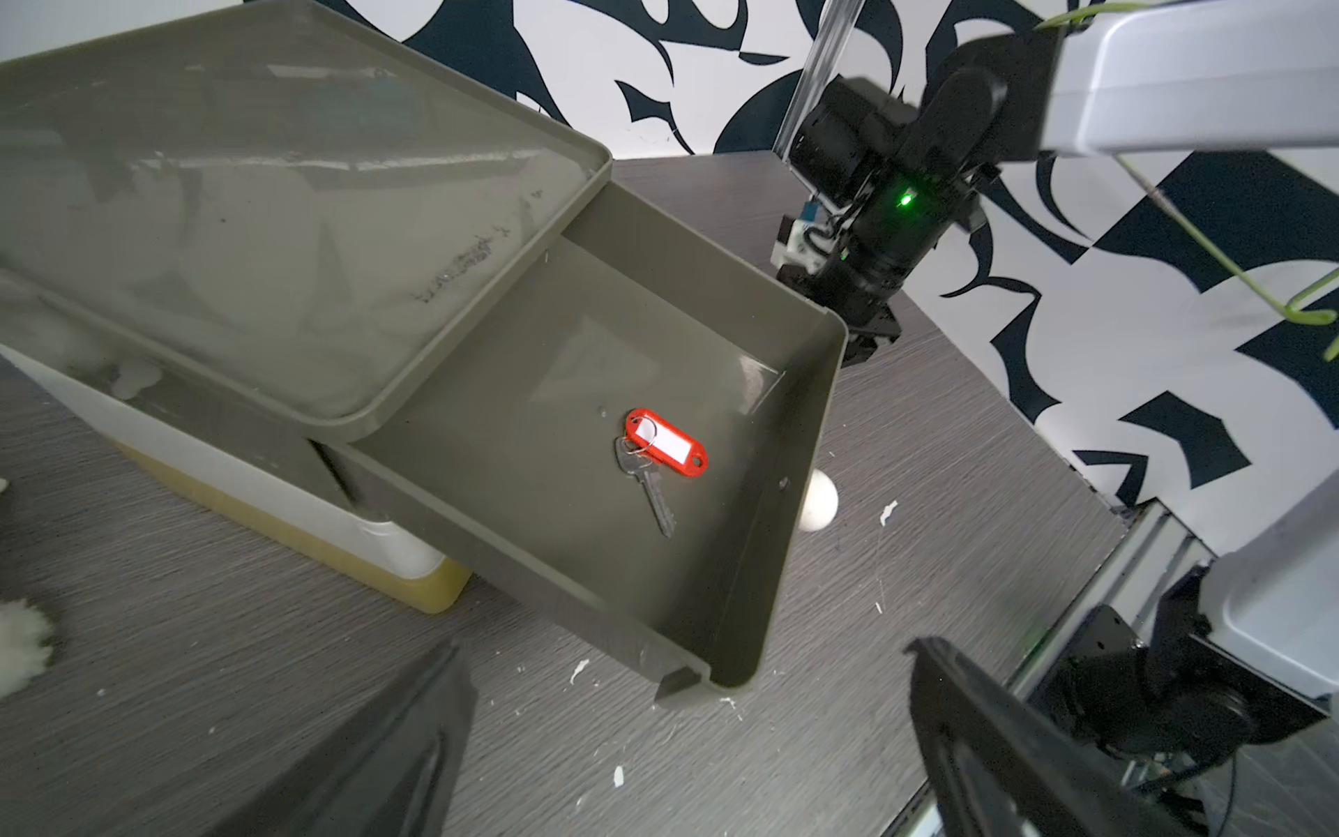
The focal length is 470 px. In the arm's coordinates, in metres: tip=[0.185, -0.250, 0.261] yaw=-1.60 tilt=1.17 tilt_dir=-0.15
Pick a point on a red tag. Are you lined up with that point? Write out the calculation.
Red tag: at (653, 434)
Where the gripper would land if lowered vertically: (571, 759)
Error right in the image ≈ 0.009 m
Error up in the image ≈ 0.120 m
Image right, in the arm's axes = (cos(yaw), sin(yaw)) = (cos(-1.60), sin(-1.60)) = (-0.029, -1.000)
Image up, in the arm's axes = (-sin(yaw), cos(yaw)) = (1.000, -0.029)
Move = error right * image right + error up * image up = 0.009 * (-0.029, -1.000) + 0.120 * (1.000, -0.029) = (0.120, -0.012) m
New position = tip + move = (0.185, -0.250) + (0.120, -0.012) = (0.305, -0.262) m
Distance to move = sqrt(0.120^2 + (-0.012)^2) = 0.121 m
Lined up (within 0.02 m)? 0.121 >= 0.02, so no
